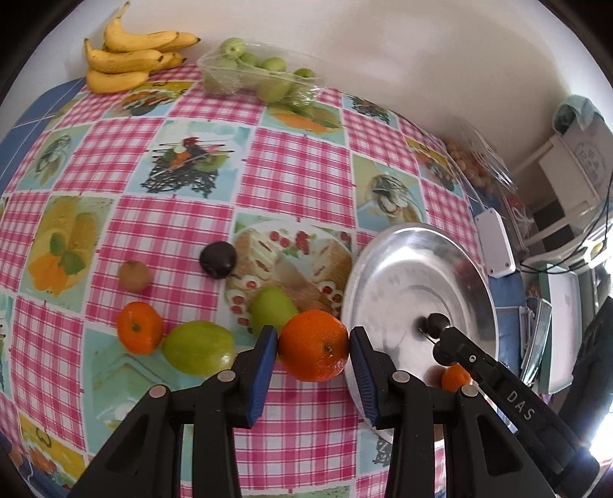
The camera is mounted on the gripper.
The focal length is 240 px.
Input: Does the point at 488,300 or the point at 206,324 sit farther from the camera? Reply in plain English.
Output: The point at 488,300, by depth.
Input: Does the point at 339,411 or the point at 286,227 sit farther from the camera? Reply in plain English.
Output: The point at 286,227, by depth.
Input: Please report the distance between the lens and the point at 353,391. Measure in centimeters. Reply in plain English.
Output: The depth is 15.2 centimeters.
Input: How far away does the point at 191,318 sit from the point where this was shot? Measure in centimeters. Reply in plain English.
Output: Around 16.3 centimeters.
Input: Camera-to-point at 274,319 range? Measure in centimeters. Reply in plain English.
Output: About 15.4 centimeters from the camera.
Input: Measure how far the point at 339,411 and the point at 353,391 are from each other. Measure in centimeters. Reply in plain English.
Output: ~4.0 centimeters
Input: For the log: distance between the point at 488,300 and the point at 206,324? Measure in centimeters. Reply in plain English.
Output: Around 31.8 centimeters, point to point.
